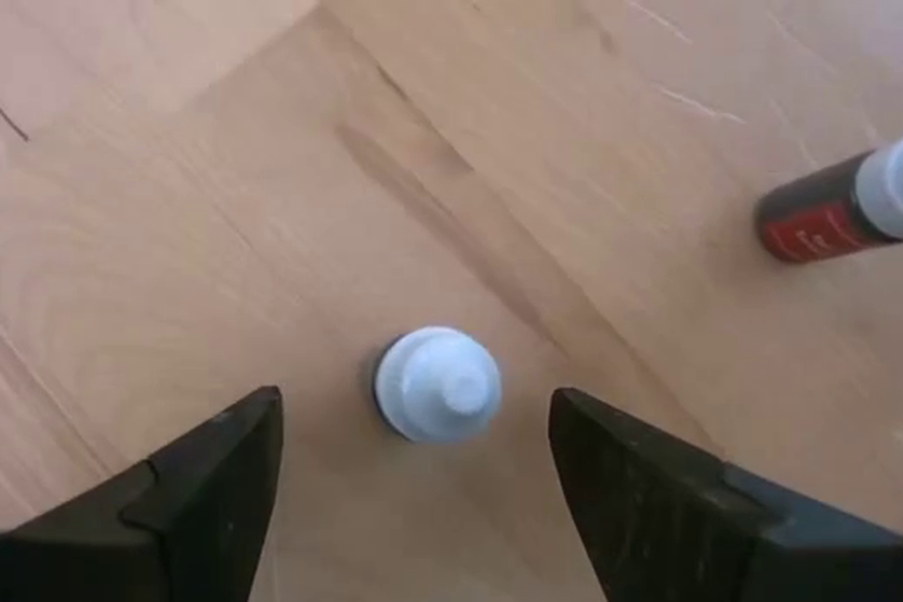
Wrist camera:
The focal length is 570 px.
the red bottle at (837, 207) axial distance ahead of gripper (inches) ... 0.6
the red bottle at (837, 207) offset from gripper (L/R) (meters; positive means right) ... 0.081
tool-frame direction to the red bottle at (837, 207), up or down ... up
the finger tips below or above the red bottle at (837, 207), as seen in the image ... below
